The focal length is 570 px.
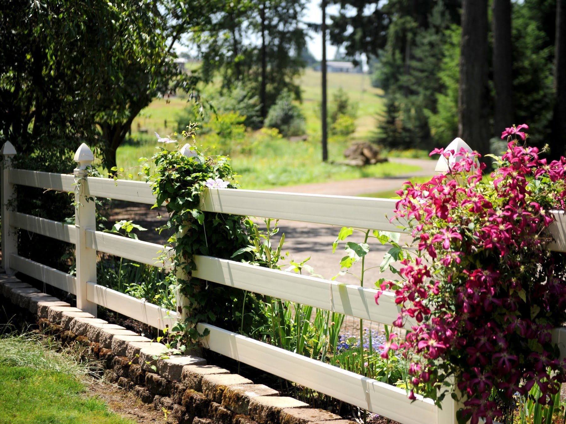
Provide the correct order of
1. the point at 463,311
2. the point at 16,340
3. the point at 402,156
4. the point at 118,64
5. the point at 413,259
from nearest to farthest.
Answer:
the point at 463,311
the point at 413,259
the point at 16,340
the point at 118,64
the point at 402,156

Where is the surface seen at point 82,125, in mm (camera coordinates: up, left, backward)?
(1111, 2559, -7328)

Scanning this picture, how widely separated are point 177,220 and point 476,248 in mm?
1972

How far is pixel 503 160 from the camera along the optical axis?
2195 millimetres

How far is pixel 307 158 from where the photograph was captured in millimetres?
27401

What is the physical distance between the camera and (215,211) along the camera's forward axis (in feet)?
11.1

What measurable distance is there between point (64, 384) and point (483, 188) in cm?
296

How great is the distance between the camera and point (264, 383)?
137 inches

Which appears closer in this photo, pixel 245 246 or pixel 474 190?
pixel 474 190

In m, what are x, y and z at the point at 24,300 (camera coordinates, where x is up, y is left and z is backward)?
(-0.80, 2.34, -5.19)

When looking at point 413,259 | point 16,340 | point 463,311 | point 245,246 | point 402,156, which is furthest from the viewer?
point 402,156

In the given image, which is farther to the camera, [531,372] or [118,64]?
[118,64]

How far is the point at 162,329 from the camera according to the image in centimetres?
390

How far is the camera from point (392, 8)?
132 feet

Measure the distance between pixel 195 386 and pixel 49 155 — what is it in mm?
3938

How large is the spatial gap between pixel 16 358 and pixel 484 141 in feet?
49.0

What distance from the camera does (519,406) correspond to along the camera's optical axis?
2680 mm

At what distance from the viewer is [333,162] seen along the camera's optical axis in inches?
996

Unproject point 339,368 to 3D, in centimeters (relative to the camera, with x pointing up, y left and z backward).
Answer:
(-74, -27, -271)

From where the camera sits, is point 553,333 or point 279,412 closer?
point 553,333

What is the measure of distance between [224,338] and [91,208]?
1971 millimetres

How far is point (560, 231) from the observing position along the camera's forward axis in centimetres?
201

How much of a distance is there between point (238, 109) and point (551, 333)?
3151cm
